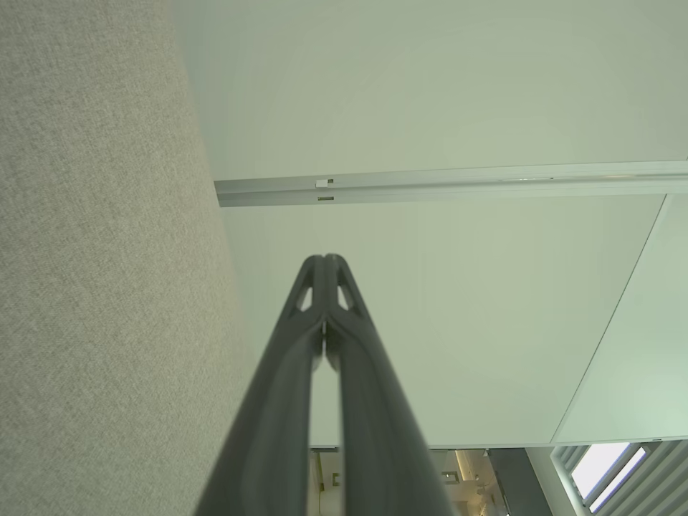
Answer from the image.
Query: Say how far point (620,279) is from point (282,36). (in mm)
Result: 884 mm
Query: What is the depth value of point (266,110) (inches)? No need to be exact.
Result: 25 in
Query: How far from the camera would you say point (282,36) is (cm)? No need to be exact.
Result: 56 cm
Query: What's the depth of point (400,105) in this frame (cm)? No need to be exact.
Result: 62 cm
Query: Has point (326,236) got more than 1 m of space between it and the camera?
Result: nope
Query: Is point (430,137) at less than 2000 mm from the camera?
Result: yep
